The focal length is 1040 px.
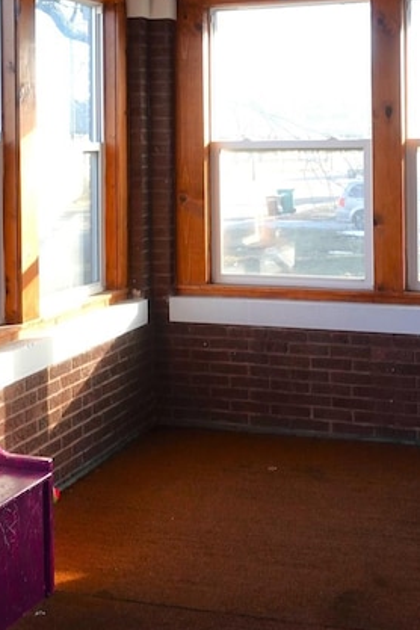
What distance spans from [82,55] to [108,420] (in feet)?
6.67

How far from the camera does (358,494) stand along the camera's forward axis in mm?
5248

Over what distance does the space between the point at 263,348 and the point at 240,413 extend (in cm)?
42

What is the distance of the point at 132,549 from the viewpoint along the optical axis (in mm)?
4595

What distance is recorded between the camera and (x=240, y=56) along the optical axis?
6182mm

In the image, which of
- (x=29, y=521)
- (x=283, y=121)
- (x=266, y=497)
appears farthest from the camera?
(x=283, y=121)

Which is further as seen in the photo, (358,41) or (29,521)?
(358,41)

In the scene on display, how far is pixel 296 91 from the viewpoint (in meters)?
6.11

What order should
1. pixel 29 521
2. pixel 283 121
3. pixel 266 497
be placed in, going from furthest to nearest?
pixel 283 121 > pixel 266 497 > pixel 29 521

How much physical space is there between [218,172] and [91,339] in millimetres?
1424

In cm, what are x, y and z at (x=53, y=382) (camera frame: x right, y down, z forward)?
(-77, 33, 521)

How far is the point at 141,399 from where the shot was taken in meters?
6.30

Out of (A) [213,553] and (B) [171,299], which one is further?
(B) [171,299]

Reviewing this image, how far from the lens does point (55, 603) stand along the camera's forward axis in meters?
4.10

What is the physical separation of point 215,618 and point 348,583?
0.59m

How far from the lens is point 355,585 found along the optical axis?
425 cm

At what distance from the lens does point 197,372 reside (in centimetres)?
641

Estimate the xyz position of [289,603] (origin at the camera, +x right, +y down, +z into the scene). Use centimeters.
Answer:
(29, 106, 410)

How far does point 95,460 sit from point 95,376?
0.44 metres

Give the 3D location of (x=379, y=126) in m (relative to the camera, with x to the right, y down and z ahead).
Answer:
(0.97, -1.08, 5.91)

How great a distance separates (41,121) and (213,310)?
1665 millimetres

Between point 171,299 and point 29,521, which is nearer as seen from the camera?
point 29,521

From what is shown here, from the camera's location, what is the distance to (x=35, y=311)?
203 inches
